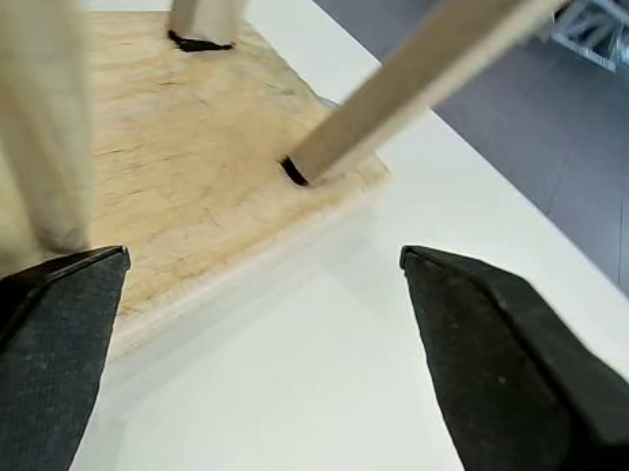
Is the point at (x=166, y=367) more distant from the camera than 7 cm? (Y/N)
Y
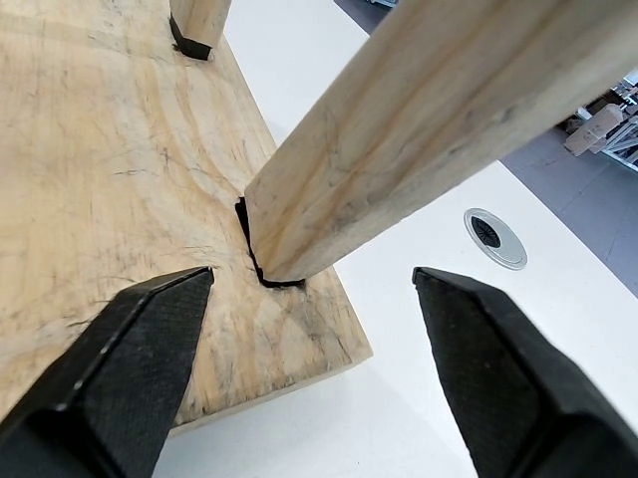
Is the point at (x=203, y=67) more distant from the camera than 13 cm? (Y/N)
Y
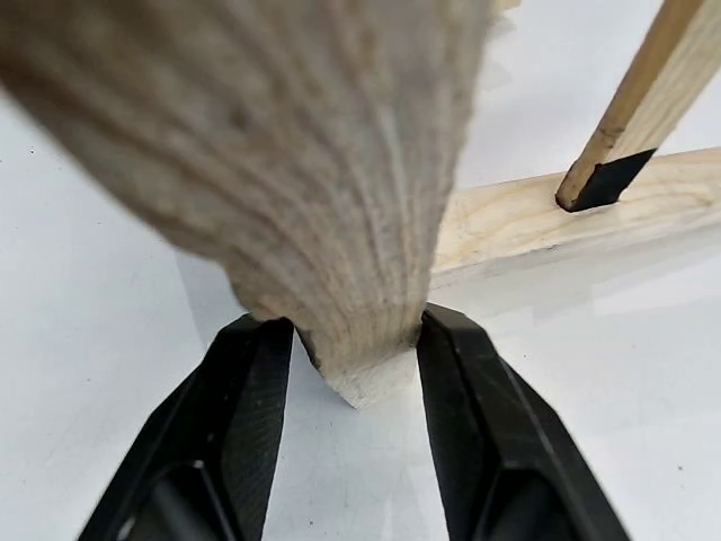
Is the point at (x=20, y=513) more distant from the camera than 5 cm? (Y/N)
Y
